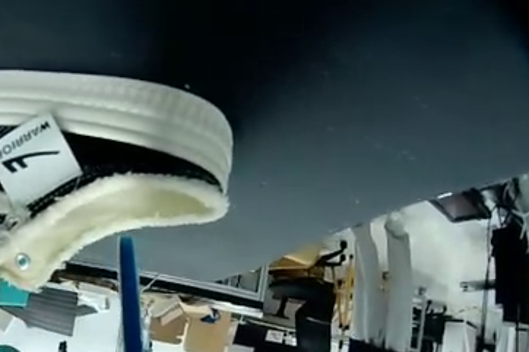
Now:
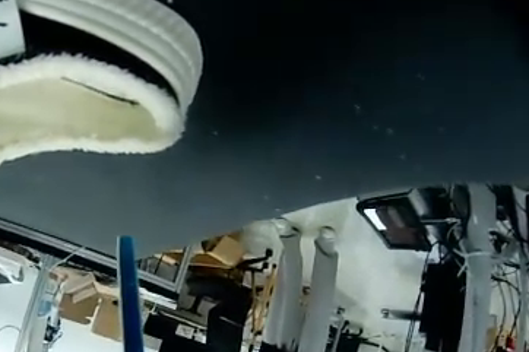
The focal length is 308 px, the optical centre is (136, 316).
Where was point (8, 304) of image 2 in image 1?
[98, 333]
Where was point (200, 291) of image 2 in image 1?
[284, 294]
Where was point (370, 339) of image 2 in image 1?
[454, 315]
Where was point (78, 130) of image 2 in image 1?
[142, 212]
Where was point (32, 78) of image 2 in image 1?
[96, 196]
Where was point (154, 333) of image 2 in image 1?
[245, 342]
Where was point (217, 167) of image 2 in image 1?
[268, 205]
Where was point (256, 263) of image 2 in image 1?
[333, 257]
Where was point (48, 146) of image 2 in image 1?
[120, 228]
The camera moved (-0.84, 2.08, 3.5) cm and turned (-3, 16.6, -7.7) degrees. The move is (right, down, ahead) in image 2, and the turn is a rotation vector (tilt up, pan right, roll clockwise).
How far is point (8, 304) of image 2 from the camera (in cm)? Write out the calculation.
Same point in image 1: (98, 333)
Lens distortion: too large to triangulate
Depth ≈ 304.2 cm
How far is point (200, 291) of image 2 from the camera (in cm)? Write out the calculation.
Same point in image 1: (284, 294)
Lens distortion: too large to triangulate
Depth ≈ 247.8 cm
